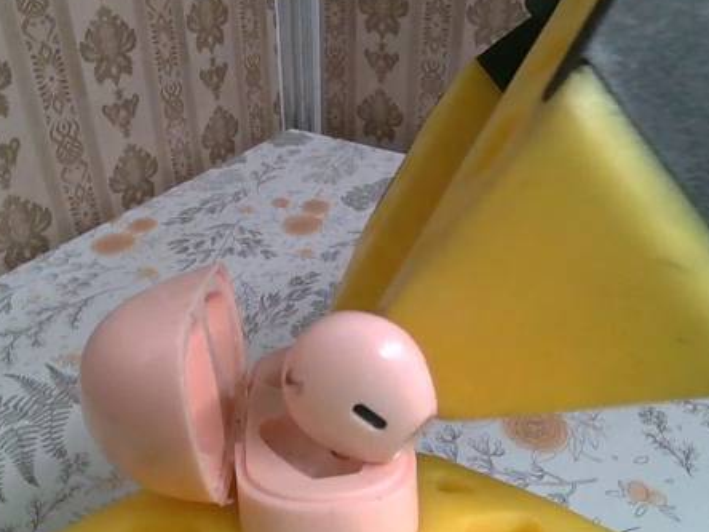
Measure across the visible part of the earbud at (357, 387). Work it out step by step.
Actual size ≈ 1.5 cm
Edge pixels: (313, 439), (405, 331)
Size in pixels = √((405 - 313)² + (439 - 331)²) = 142 px
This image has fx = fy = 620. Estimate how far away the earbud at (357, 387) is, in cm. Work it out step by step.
Depth = focal length × actual size / size in pixels = 620 × 1.5 / 142 = 6.5 cm
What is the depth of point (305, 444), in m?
0.067
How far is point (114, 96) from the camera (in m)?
0.620
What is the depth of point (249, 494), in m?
0.062
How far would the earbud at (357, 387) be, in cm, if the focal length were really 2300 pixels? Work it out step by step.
Depth = focal length × actual size / size in pixels = 2300 × 1.5 / 142 = 24.3 cm
